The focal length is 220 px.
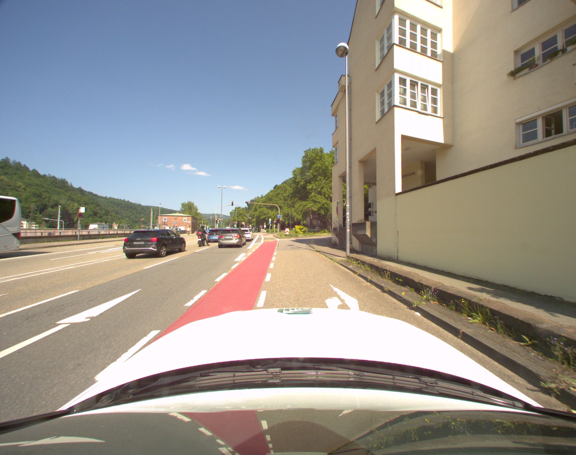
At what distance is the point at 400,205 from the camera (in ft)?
29.1

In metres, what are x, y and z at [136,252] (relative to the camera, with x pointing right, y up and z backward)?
(-7.82, -1.28, -10.81)

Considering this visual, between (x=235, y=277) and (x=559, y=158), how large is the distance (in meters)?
7.77

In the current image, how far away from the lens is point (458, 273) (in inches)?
242

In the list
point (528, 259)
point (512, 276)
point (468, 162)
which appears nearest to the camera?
point (528, 259)

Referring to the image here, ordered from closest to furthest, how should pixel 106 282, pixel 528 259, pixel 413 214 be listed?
1. pixel 528 259
2. pixel 106 282
3. pixel 413 214

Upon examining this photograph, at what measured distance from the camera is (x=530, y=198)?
14.8ft

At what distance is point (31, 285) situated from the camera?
599 centimetres

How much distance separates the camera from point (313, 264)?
873cm

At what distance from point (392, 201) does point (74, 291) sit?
1085 cm

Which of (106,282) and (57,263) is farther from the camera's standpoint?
(57,263)

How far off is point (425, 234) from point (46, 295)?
34.9 feet

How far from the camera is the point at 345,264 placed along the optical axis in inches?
334

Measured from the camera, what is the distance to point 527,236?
14.9ft

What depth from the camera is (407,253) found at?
831 centimetres

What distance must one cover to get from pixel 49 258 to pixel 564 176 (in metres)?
20.3

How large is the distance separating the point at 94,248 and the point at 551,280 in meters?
26.7

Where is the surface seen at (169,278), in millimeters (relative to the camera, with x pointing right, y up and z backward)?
(-3721, -1570, -6540)

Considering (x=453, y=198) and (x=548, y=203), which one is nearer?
(x=548, y=203)

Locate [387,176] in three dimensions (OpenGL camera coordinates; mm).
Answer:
(4293, 2191, -9654)

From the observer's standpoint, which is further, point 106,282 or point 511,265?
point 106,282

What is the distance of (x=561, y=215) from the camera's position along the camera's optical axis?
402 centimetres

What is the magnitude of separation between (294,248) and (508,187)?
1197cm
